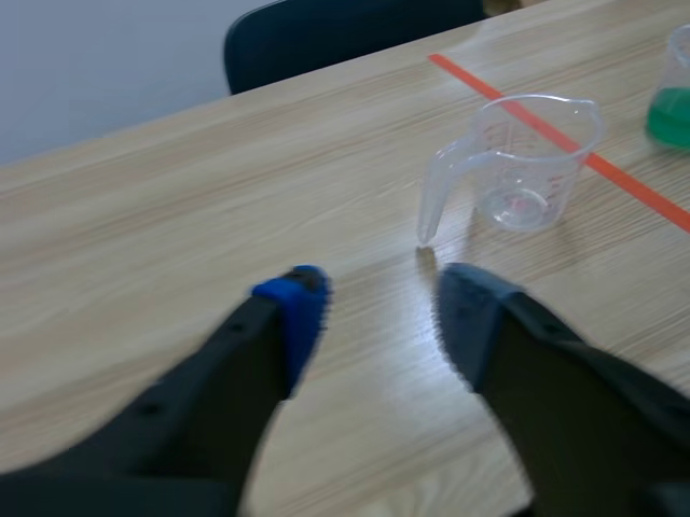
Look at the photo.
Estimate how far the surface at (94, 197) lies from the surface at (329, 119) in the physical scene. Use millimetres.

That's roughly 289 millimeters.

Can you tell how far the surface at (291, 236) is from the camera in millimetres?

Looks like 394 millimeters.

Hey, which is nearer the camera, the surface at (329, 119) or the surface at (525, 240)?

The surface at (525, 240) is the nearer one.

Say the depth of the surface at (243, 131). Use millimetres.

It's 533 millimeters away.

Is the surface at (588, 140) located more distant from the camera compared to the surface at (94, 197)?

no

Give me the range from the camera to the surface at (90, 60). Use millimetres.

That's 693 millimeters.

